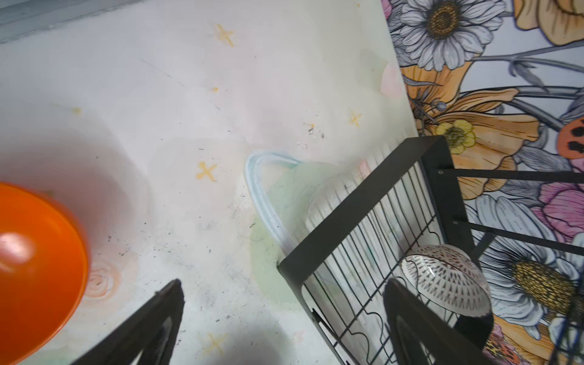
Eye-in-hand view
Would a gripper entering from the left border of the photo reach the plain orange bowl at x=43, y=252 sooner than one entering from the right border?
Answer: yes
Which way, right or left, is the correct direction to pan the camera to centre the plain orange bowl at x=43, y=252?
Answer: left
